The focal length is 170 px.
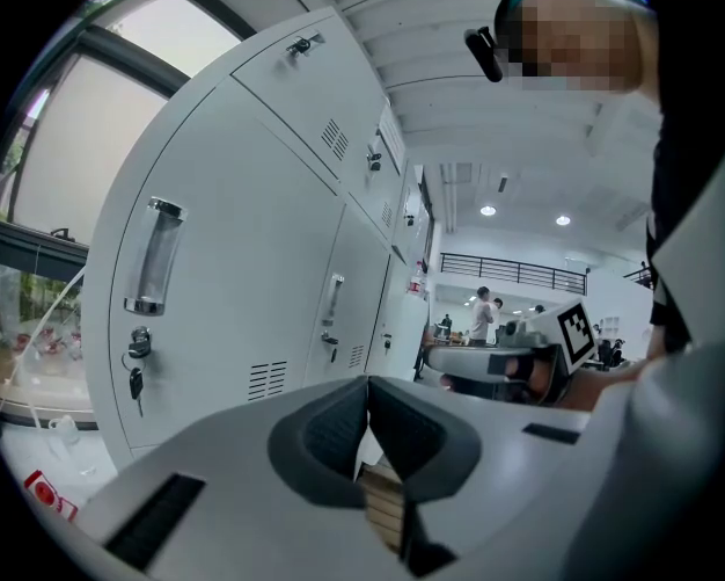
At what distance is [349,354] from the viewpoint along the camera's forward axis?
0.447m

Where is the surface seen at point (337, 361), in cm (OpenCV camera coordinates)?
(-6.1, 17.2, 40.5)

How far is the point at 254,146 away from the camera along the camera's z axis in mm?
160

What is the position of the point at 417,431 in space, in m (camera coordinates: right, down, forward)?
(0.024, 0.063, 0.063)

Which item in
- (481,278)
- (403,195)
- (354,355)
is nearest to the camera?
(354,355)

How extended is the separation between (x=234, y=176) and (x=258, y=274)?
123mm

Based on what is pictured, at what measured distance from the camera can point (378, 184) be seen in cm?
44.7

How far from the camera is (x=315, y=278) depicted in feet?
0.996

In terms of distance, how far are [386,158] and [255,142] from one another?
1.406 ft

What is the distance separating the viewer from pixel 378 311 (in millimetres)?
570

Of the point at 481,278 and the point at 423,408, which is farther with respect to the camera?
the point at 481,278

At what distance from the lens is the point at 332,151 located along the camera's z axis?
0.905 feet

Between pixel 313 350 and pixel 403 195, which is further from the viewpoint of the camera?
pixel 403 195

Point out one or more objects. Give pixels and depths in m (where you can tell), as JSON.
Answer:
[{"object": "hall", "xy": [487, 318]}, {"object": "locker door", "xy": [235, 293], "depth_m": 0.186}]

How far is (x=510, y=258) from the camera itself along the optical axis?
185.29 inches

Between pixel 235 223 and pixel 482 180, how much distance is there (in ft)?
18.151

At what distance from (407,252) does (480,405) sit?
2.462 feet

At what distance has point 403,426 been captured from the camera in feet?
0.237
